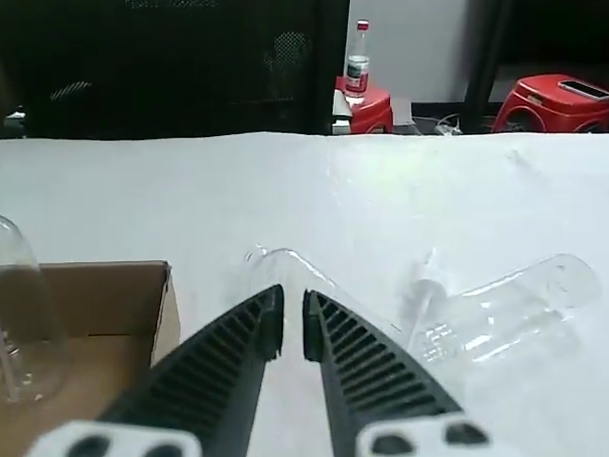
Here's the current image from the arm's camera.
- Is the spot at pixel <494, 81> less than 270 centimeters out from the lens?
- yes
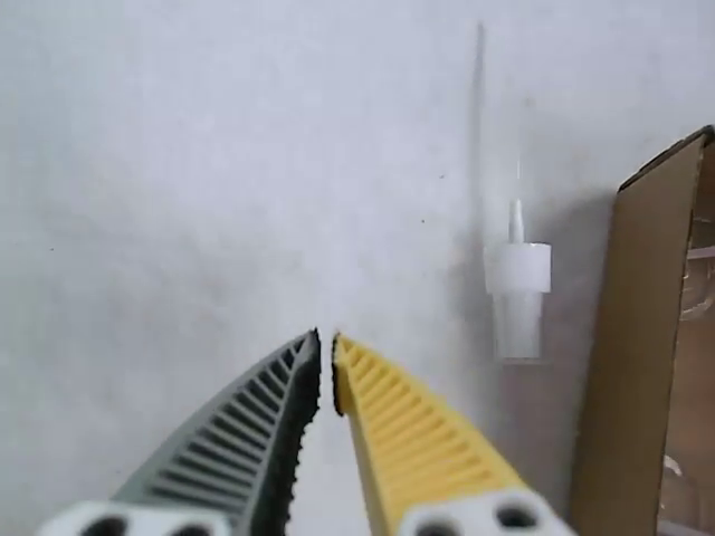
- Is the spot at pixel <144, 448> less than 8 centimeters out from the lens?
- no
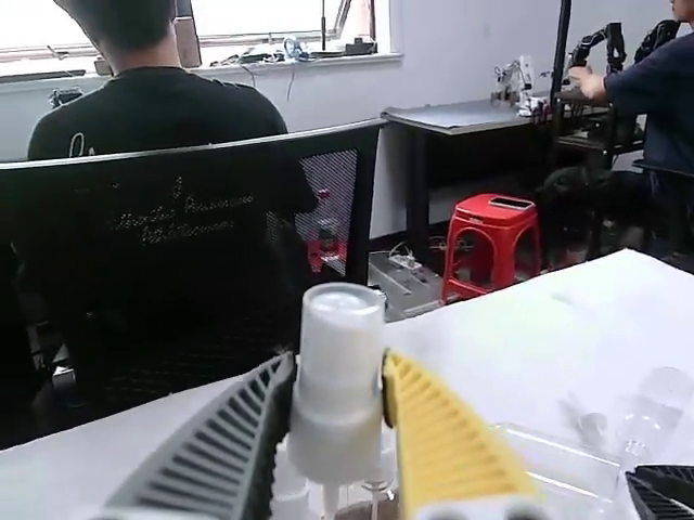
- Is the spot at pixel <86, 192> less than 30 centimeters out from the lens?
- no
